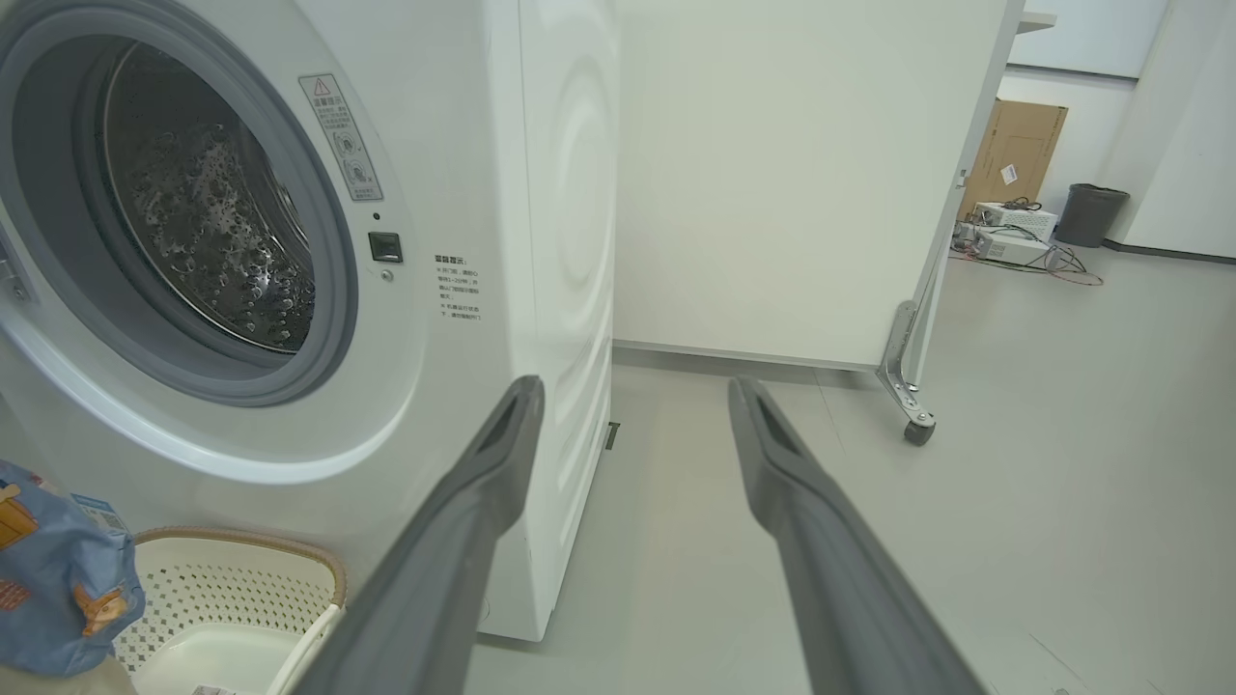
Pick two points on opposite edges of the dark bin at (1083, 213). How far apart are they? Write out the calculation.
Actual size ≈ 29.5 cm
Opposite edges: (1065, 208), (1112, 223)
Apparent size = √((1112 − 1065)² + (223 − 208)²) = 49 px
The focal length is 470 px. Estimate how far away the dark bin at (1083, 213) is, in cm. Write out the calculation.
Depth = focal length × actual size / apparent size = 470 × 29.5 / 49 = 283.0 cm
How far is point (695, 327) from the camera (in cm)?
102.1
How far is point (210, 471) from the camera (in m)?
0.445
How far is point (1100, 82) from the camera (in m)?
2.726
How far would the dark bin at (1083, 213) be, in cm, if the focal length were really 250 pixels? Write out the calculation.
Depth = focal length × actual size / apparent size = 250 × 29.5 / 49 = 150.5 cm
